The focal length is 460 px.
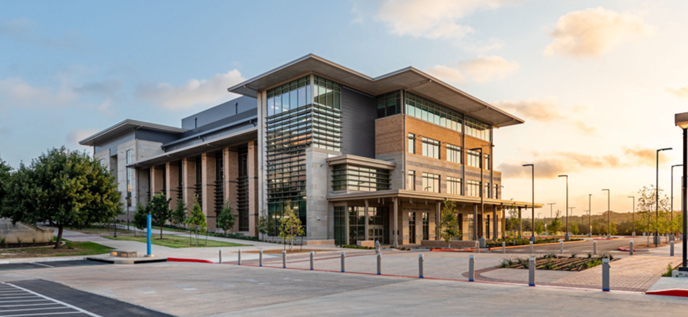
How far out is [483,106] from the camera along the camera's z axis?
58.7 metres

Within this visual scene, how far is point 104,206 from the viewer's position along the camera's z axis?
3356cm

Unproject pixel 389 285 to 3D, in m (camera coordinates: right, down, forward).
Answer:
(1.44, 4.04, 14.59)

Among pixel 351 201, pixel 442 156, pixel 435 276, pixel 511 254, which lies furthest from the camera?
pixel 442 156

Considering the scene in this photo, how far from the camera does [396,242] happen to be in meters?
40.4

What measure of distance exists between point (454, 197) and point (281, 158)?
18449 millimetres

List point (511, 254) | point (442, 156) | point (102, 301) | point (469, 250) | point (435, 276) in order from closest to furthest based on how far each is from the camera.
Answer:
point (102, 301) < point (435, 276) < point (511, 254) < point (469, 250) < point (442, 156)

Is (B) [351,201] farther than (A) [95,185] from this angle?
Yes

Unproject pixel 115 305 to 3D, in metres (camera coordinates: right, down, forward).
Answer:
(-5.65, 3.62, 11.28)

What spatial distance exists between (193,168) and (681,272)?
62.6 metres

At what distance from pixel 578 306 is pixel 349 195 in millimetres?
33109

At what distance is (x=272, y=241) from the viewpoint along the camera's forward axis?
153ft

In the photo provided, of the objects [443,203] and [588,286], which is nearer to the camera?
[588,286]

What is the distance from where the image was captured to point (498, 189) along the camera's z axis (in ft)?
228

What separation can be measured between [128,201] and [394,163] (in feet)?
160

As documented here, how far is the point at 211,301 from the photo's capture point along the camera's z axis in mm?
11734

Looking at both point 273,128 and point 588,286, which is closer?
point 588,286

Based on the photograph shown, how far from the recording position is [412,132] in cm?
5062

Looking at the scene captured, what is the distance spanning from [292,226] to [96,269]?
1597 centimetres

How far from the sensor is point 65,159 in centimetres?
3378

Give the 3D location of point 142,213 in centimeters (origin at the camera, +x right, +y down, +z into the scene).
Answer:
(-2069, 563, 4700)

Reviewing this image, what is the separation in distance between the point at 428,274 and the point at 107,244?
3038cm

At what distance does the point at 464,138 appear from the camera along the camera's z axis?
61406 millimetres
